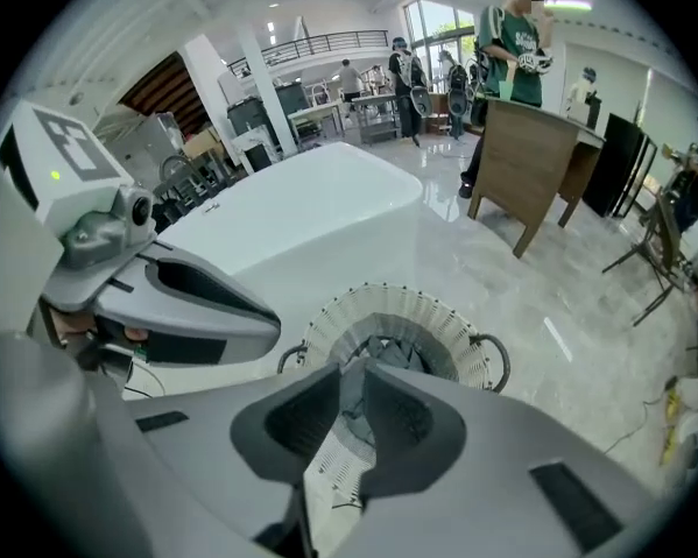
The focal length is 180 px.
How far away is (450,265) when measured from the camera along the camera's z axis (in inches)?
33.20

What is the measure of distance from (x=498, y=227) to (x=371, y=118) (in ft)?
8.728

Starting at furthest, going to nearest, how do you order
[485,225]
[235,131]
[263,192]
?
[235,131]
[485,225]
[263,192]

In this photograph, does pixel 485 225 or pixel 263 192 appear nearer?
pixel 263 192

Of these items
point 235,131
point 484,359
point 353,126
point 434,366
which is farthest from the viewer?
point 353,126

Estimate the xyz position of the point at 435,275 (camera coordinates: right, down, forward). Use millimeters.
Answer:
(434, -18, 830)

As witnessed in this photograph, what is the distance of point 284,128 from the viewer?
2.030 meters

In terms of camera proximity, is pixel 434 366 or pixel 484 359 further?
pixel 434 366

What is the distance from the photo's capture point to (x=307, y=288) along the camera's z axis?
364 mm

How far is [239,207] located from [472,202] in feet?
4.452

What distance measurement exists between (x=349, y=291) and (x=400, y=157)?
227.1 cm

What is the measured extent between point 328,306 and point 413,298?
195 millimetres

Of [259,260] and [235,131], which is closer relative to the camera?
[259,260]

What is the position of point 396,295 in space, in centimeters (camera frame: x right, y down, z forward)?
(11.4, 3.9, 41.0)

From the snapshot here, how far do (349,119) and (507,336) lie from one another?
346.4cm

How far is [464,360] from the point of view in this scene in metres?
0.315

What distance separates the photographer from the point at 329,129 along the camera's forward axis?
2.361m

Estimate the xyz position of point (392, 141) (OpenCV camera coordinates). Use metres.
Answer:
(0.714, -2.316, 2.468)

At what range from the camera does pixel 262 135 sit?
1.731 meters

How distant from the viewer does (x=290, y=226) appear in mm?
885

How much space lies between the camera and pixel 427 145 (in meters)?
2.123

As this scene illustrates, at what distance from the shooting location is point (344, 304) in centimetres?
42.3

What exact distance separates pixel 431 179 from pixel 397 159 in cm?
76.4
